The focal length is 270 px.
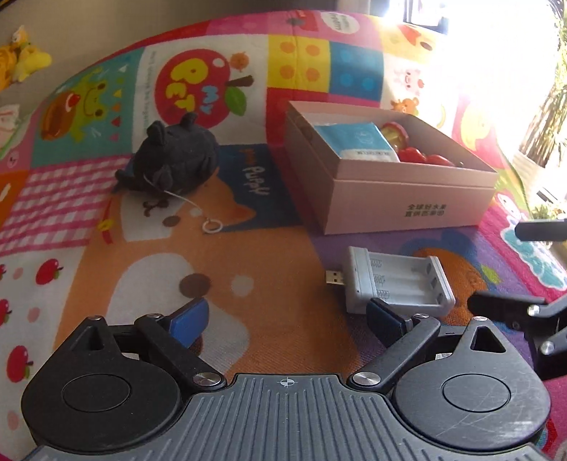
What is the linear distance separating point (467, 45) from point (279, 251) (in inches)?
26.72

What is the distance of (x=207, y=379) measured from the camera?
61mm

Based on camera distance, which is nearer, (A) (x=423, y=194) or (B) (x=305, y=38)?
(A) (x=423, y=194)

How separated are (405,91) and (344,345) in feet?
1.501

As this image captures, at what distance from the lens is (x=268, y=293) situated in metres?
0.177

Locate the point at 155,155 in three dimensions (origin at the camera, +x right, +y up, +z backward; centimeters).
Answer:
(-11.2, 6.6, -21.2)

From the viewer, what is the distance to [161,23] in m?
0.813

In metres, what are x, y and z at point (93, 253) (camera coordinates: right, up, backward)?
(-0.163, -0.019, -0.189)

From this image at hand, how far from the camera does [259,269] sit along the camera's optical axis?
193mm

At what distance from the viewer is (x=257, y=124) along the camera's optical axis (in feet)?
1.253

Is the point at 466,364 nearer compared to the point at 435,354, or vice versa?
the point at 466,364

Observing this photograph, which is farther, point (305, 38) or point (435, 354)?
point (305, 38)

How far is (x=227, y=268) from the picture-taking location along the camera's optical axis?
0.192 m

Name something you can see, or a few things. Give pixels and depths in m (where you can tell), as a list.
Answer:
- white battery charger (397, 282): 0.175 m
- open pink box (412, 210): 0.221 m
- string (212, 226)
- dark plush toy (177, 159): 0.220 m

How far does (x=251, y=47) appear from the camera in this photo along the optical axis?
0.342 meters

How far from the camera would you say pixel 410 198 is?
0.213 meters

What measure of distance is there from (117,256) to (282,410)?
7.73 inches

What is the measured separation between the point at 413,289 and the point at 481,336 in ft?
0.327
